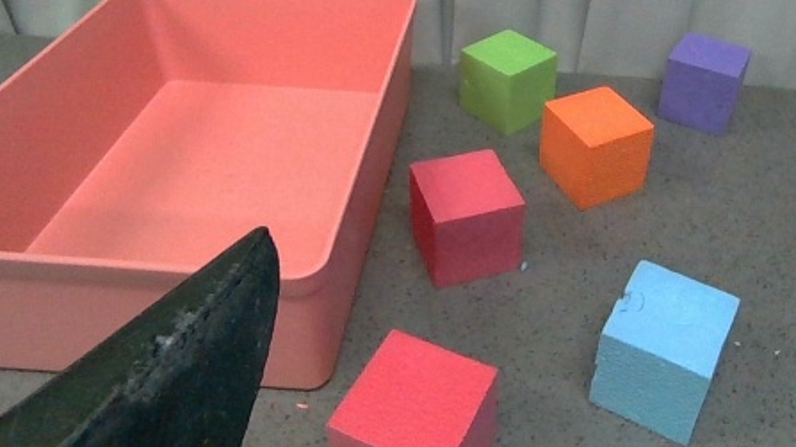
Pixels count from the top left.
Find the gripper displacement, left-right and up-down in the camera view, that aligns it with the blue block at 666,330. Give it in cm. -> The horizontal and vertical correction to target the blue block at 666,330 is 7.4 cm to the right and 20.8 cm down.
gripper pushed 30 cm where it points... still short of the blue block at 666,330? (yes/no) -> No.
